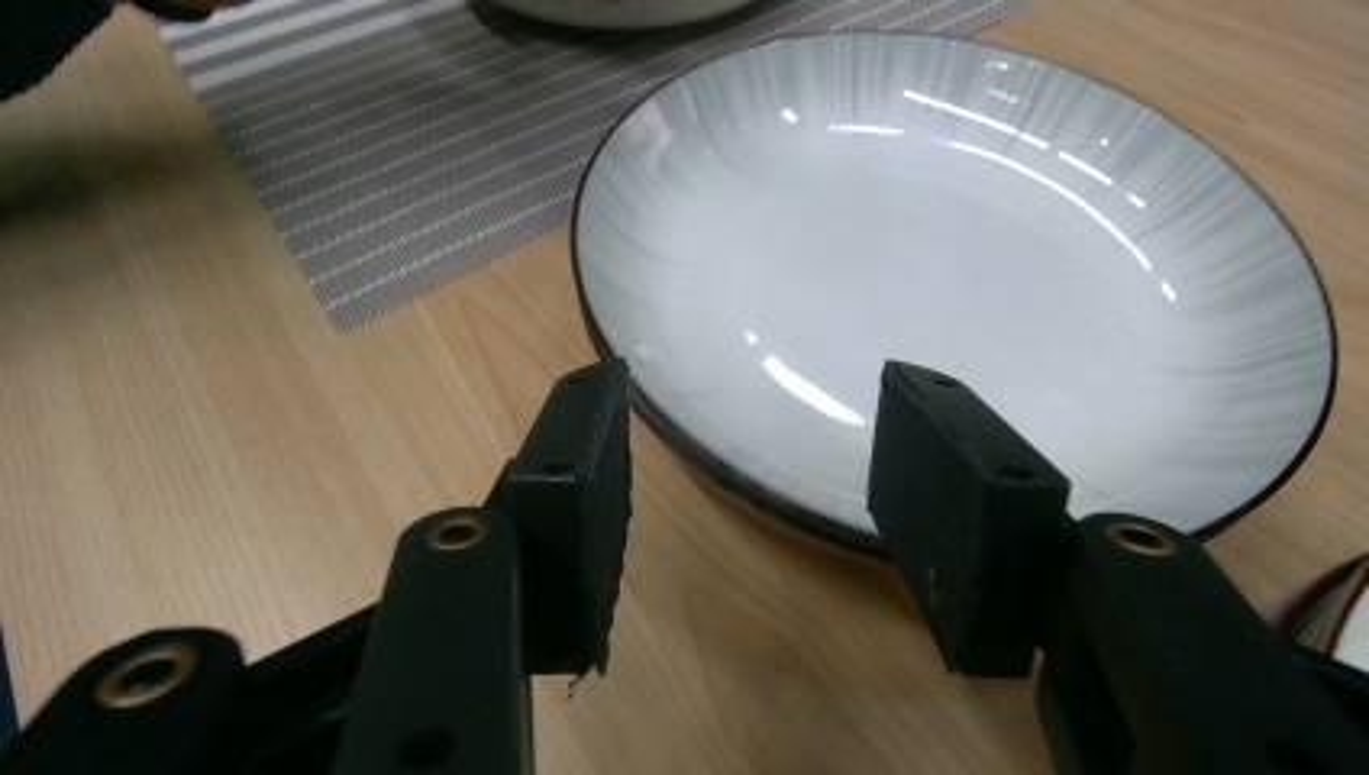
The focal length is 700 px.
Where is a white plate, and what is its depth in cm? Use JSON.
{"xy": [873, 198], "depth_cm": 22.0}
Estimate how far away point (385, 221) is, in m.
0.229
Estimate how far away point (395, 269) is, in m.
0.217
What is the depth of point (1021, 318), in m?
0.192
